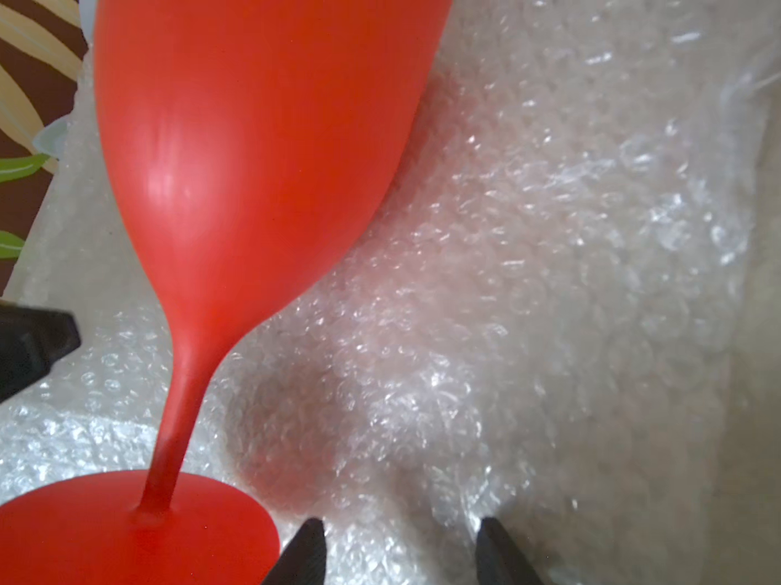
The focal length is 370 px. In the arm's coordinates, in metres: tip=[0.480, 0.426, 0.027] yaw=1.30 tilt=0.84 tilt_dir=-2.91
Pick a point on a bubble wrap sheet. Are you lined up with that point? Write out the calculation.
Bubble wrap sheet: at (496, 370)
Where the gripper would land, going straight down: (420, 532)
Gap right in the image ~ 0.024 m
Gap up in the image ~ 0.041 m
Image right, in the arm's axes = (cos(yaw), sin(yaw)) = (cos(1.30), sin(1.30)) = (0.267, 0.964)
Image up, in the arm's axes = (-sin(yaw), cos(yaw)) = (-0.964, 0.267)
Move = gap right * image right + gap up * image up = 0.024 * (0.267, 0.964) + 0.041 * (-0.964, 0.267) = (-0.033, 0.034) m
Target = tip + move = (0.480, 0.426) + (-0.033, 0.034) = (0.447, 0.460) m
Length of the move = sqrt((-0.033)**2 + 0.034**2) = 0.047 m
Lined up (within 0.02 m)? 0.047 >= 0.02, so no
